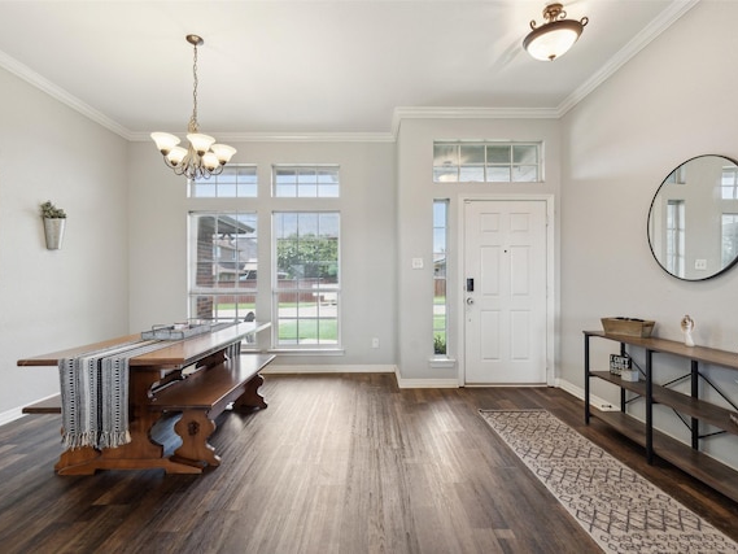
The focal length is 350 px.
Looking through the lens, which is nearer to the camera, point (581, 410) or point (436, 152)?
point (581, 410)

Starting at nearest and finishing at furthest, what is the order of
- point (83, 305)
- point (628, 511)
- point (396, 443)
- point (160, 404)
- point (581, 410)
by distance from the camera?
1. point (628, 511)
2. point (160, 404)
3. point (396, 443)
4. point (581, 410)
5. point (83, 305)

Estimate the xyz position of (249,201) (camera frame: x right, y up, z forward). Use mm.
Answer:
(-1488, 938, 4327)

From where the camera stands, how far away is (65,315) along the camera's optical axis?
3427 millimetres

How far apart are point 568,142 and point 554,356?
2.26 metres

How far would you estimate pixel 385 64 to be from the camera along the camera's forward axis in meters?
2.90

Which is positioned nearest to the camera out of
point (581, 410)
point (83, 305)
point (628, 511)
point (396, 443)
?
point (628, 511)

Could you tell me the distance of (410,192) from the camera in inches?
147

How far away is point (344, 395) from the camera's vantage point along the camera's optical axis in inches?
137

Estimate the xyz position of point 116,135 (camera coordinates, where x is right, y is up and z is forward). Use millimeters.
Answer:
(-3000, 1677, 4119)

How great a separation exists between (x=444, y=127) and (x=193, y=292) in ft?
11.7

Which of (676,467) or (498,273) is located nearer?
(676,467)

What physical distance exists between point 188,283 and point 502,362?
12.6 ft

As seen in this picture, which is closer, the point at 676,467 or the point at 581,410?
the point at 676,467

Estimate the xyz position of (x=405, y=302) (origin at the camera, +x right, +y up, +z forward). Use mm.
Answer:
(395, -282, 3769)

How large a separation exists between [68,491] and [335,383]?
2317 mm

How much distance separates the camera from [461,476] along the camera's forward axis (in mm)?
2052

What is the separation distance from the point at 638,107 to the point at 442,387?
9.82 feet

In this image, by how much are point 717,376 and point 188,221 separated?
5038 mm

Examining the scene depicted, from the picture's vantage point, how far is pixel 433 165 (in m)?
3.80

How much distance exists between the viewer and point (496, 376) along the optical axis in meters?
3.74

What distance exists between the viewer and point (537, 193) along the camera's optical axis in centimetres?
372

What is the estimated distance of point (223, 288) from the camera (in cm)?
436
